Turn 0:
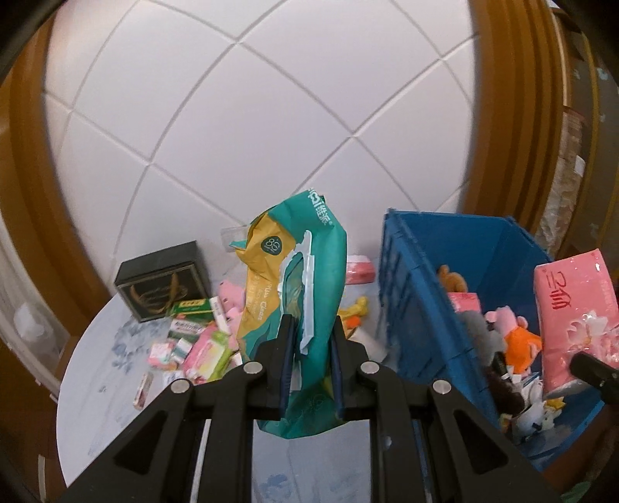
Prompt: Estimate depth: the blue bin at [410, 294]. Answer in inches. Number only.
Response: 14.6

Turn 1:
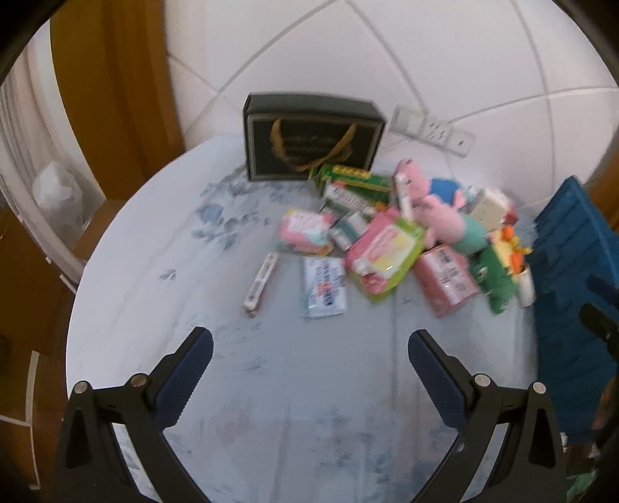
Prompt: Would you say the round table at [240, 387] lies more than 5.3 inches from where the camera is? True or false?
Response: True.

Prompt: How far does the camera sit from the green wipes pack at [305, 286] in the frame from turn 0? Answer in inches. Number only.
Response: 4.3

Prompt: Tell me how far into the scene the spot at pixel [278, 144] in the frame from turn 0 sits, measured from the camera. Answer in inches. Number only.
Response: 23.3

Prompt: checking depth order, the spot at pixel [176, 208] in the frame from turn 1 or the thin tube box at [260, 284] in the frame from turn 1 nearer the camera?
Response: thin tube box at [260, 284] in the frame from turn 1

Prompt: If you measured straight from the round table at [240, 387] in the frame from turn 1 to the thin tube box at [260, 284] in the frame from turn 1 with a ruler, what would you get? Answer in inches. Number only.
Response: 6.2

